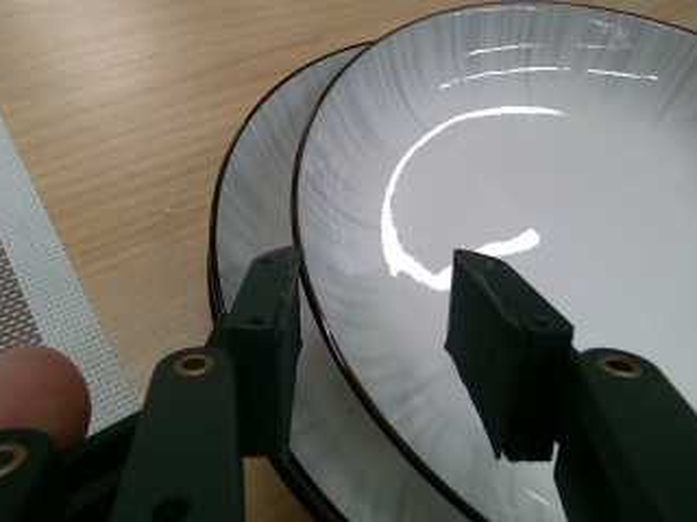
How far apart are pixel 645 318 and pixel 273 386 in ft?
0.46

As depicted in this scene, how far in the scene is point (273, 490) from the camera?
12.2 cm

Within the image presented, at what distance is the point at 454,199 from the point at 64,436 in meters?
0.14

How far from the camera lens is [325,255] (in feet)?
0.44

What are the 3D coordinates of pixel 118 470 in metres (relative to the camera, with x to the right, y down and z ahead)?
(-0.030, 0.028, 0.061)

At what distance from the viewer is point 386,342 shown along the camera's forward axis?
0.13m

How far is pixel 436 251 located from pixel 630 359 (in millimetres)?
97

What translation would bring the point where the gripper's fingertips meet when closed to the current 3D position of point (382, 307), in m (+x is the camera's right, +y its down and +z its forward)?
(0.003, 0.006, 0.025)

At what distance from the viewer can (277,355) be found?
0.234 ft

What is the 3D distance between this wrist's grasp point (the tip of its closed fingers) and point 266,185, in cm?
3.9

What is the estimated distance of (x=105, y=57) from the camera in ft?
0.62

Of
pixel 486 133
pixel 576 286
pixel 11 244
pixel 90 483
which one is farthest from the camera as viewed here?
pixel 486 133

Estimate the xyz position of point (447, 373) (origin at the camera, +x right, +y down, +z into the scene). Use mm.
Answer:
(27, 31, 131)

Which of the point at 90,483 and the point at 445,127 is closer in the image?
the point at 90,483

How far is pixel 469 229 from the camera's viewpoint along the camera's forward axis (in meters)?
0.17

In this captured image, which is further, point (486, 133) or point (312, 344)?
point (486, 133)

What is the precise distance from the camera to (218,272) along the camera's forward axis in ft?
0.30

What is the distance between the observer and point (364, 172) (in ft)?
0.54

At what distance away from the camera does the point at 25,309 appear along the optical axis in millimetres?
130

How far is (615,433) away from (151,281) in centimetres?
12.8

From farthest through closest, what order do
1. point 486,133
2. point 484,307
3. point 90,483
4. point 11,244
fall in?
point 486,133 → point 11,244 → point 484,307 → point 90,483

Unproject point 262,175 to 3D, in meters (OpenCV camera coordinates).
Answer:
(-0.022, -0.022, 0.120)

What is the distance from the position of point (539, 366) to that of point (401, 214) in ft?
0.33

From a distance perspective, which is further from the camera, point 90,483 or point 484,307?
point 484,307

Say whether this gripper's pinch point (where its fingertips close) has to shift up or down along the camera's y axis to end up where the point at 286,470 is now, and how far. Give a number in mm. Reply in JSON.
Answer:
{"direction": "down", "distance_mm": 30}

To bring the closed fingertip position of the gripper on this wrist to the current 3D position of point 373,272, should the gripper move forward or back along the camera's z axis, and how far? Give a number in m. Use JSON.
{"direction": "forward", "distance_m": 0.033}

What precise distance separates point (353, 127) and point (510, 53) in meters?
0.07
